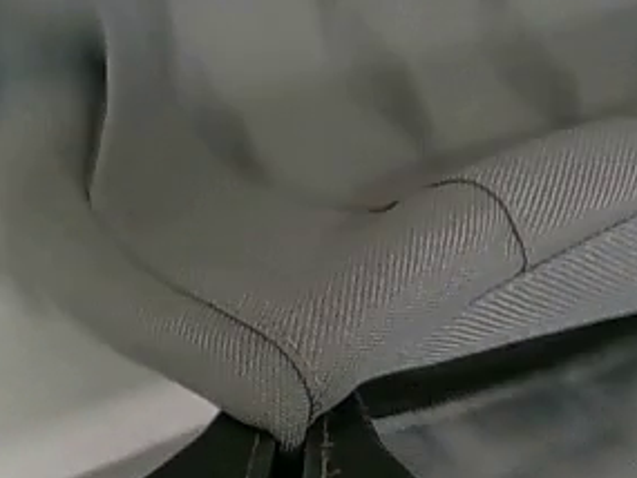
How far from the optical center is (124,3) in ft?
0.676

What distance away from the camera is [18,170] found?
20.4 cm

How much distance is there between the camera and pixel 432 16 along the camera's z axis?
0.242 m

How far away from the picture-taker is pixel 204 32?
21.9cm

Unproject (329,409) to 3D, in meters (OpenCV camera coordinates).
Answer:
(0.002, 0.023, 0.118)

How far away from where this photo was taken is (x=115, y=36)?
0.207m

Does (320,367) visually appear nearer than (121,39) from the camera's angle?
Yes

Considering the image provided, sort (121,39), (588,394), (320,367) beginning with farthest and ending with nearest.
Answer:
1. (588,394)
2. (121,39)
3. (320,367)

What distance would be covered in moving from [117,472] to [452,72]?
15.8cm

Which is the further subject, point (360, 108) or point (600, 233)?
point (360, 108)

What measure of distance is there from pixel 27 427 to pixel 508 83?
171 mm

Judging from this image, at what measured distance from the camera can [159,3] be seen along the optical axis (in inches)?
8.30

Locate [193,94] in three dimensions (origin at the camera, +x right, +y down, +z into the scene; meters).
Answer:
(-0.031, -0.036, 0.221)

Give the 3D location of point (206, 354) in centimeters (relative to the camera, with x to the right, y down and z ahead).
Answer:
(-1.6, 1.6, 12.3)

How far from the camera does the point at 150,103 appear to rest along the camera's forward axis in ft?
0.705

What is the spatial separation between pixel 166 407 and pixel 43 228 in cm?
9.3

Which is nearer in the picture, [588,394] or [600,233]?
[600,233]

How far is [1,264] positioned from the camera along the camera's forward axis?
0.710ft

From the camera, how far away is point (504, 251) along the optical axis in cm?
15.1

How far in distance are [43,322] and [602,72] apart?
0.176 meters

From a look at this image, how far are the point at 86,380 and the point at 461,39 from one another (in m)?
0.146

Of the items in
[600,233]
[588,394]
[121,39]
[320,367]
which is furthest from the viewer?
[588,394]

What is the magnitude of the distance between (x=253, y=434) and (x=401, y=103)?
14.9cm
